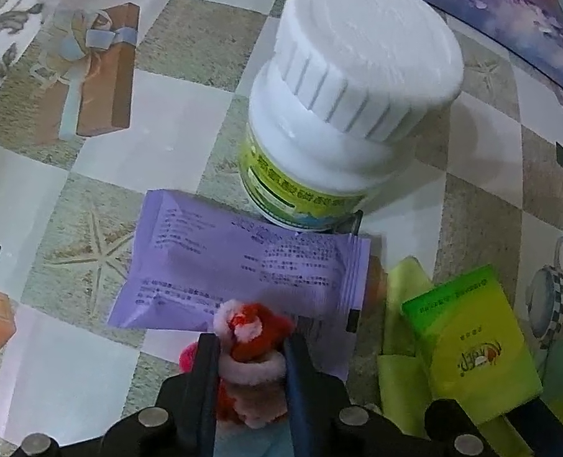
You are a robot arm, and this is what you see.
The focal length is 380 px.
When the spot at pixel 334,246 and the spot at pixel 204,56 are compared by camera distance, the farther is the spot at pixel 204,56.
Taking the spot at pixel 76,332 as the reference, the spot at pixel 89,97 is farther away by 1.1 inches.
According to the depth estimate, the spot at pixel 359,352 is 6.5 inches from the camera.
